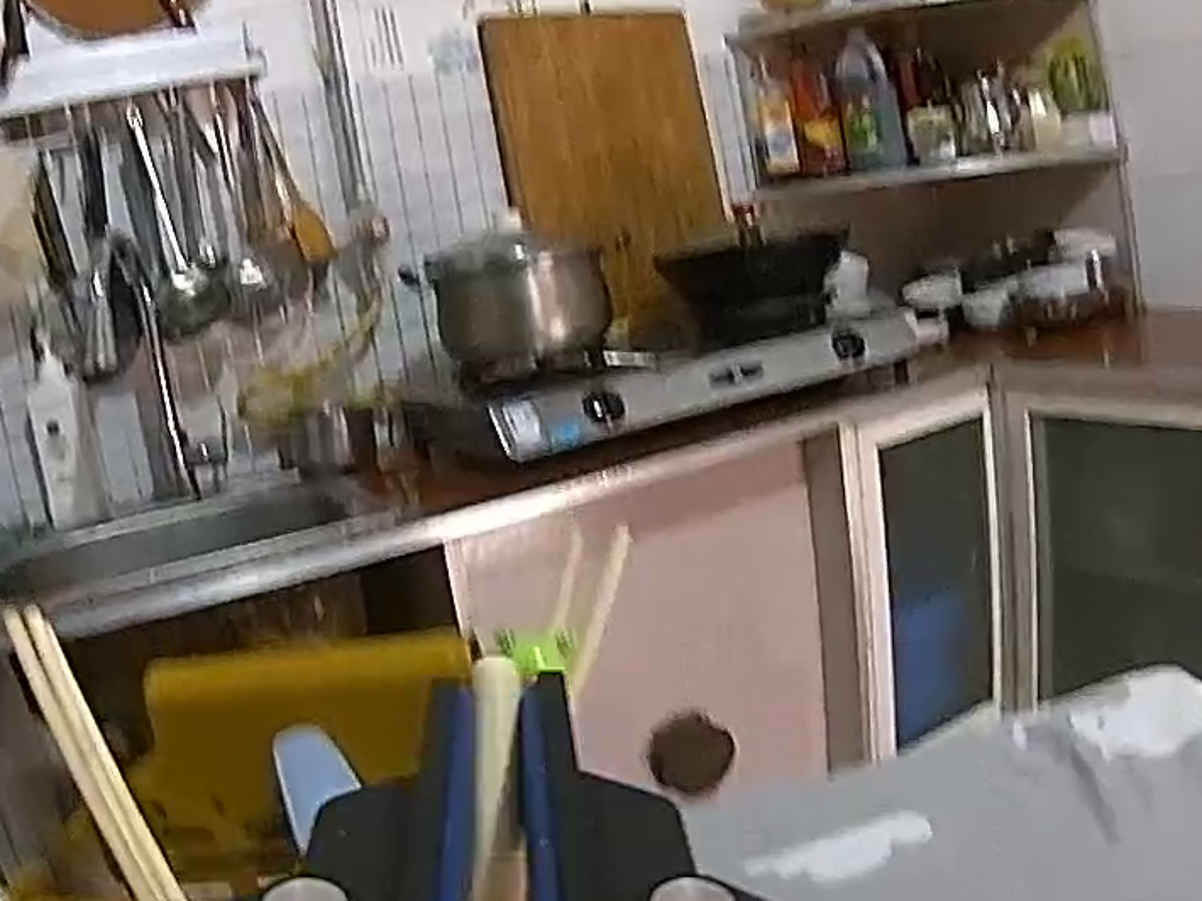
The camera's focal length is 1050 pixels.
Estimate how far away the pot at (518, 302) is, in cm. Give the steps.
Real span ≈ 23.1 cm
Opposite edges: (436, 321), (601, 275)
Apparent span = sqrt((601 - 436)^2 + (321 - 275)^2) = 171 px
Depth = focal length * real span / apparent span = 1050 * 23.1 / 171 = 141.8 cm
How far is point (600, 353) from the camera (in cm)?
143.5
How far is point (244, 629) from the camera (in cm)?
114.0
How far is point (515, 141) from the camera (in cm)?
174.0
